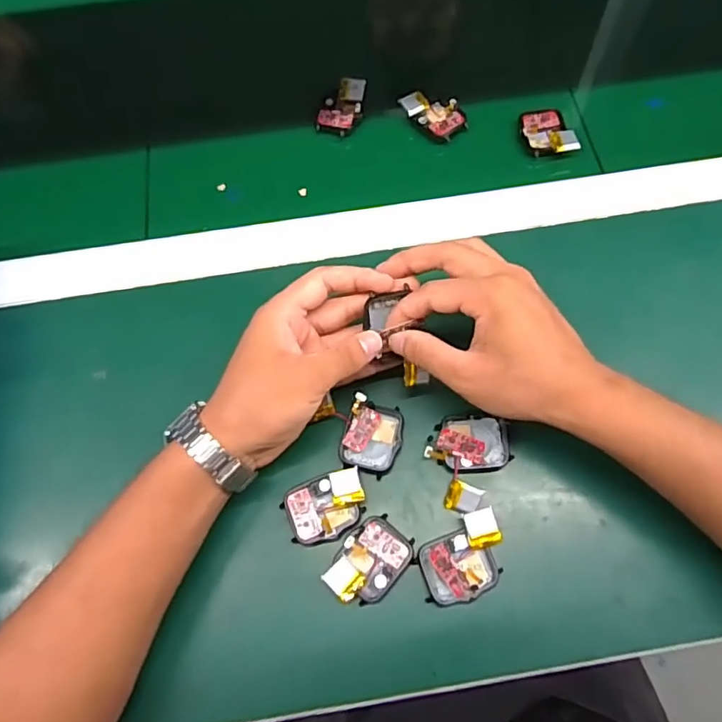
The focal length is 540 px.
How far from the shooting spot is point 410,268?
342 millimetres

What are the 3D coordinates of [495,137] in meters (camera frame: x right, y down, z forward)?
(0.115, -0.191, 0.456)

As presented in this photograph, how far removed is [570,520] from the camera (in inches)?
13.36

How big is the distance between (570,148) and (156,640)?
455mm

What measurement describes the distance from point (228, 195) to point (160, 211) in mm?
55

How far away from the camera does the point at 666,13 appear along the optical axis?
87.1 cm

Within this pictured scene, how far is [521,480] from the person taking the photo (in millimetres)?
353

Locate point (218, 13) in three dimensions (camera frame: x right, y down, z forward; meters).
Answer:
(-0.286, -0.702, 1.102)

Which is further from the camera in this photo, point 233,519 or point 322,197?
point 322,197

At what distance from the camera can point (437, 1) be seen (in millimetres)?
967

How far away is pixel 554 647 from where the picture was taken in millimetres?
322

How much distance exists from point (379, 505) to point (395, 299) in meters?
0.134

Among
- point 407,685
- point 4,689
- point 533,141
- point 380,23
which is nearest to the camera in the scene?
point 4,689

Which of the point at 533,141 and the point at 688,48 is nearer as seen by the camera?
the point at 533,141

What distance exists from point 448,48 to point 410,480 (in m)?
0.951

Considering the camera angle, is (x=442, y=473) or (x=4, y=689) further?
(x=442, y=473)

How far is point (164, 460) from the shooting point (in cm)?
30.4

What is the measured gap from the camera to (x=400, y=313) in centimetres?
33.3

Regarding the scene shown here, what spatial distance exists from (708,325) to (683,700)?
865mm

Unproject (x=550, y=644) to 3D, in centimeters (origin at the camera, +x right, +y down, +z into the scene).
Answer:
(11.4, 17.0, 32.3)

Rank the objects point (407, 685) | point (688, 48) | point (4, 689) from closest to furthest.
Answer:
point (4, 689)
point (407, 685)
point (688, 48)

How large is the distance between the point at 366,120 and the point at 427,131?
0.054 meters

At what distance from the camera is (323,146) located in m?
0.471
